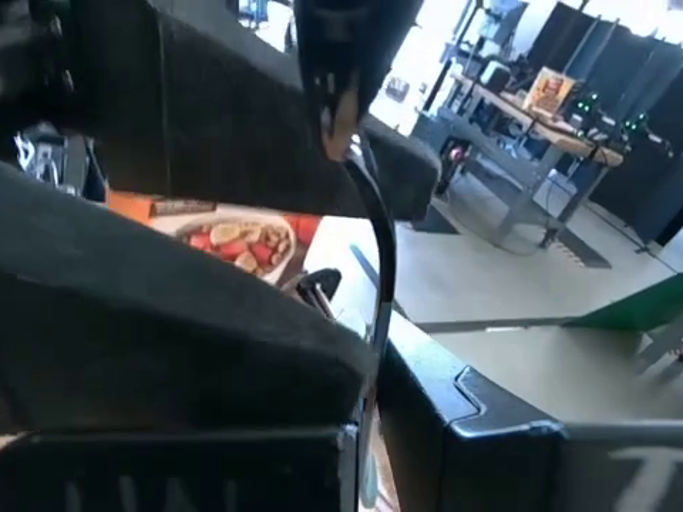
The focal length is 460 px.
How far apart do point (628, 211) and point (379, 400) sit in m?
5.804

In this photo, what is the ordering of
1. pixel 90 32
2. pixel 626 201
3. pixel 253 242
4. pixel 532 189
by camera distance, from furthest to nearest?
pixel 626 201 > pixel 532 189 > pixel 253 242 > pixel 90 32

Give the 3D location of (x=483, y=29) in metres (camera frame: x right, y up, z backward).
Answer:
(1.172, 1.880, -3.830)

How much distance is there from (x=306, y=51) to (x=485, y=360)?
2.326 meters

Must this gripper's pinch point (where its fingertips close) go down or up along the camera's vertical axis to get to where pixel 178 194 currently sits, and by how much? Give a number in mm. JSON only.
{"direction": "up", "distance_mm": 32}

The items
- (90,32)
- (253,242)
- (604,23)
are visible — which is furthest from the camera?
(604,23)

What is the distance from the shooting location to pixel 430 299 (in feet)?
8.219

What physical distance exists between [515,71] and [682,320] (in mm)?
2203

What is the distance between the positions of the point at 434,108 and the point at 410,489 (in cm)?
436.3

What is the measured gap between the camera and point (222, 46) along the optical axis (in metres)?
0.077

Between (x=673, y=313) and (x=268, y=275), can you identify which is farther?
(x=673, y=313)

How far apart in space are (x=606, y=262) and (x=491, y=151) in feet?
4.987

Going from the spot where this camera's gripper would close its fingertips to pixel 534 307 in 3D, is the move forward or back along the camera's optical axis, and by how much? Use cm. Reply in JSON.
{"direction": "forward", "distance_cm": 274.2}

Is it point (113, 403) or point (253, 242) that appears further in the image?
point (253, 242)

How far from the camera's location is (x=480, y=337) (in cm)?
237.4

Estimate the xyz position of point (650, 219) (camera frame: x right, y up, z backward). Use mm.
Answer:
(3243, 380, -4867)

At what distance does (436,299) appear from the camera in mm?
2530

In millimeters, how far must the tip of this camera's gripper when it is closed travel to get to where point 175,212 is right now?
363

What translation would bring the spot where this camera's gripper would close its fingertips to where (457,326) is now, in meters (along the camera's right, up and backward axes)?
(0.585, -0.342, -2.272)

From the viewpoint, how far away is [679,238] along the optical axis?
507.2 cm

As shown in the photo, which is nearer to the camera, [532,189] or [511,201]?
[532,189]

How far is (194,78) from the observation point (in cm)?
7.9

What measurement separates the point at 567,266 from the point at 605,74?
1.929 m

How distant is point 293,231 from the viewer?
53.1 centimetres

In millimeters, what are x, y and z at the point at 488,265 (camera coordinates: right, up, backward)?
(987, -62, -3120)

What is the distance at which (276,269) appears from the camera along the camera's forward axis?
535 millimetres

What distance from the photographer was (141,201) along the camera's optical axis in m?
0.402
